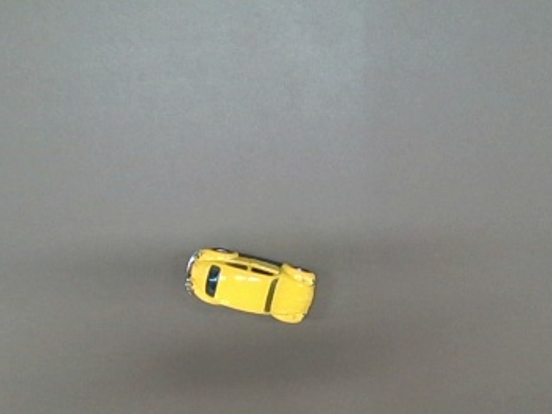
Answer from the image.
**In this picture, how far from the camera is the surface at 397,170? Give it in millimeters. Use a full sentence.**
In this image, the depth of the surface at 397,170 is roughly 521 millimeters.

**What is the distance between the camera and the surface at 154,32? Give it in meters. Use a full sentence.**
Relative to the camera, the surface at 154,32 sits at a depth of 0.502 meters.

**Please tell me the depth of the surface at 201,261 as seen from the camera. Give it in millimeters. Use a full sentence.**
The estimated depth of the surface at 201,261 from the camera is 506 millimeters.

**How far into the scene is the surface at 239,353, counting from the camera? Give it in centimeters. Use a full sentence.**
The surface at 239,353 has a depth from the camera of 53.5 centimeters.

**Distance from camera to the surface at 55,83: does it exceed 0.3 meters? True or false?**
True.

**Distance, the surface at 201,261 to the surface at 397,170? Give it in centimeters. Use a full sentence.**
In the real scene, the surface at 201,261 and the surface at 397,170 are separated by 18.1 centimeters, point to point.

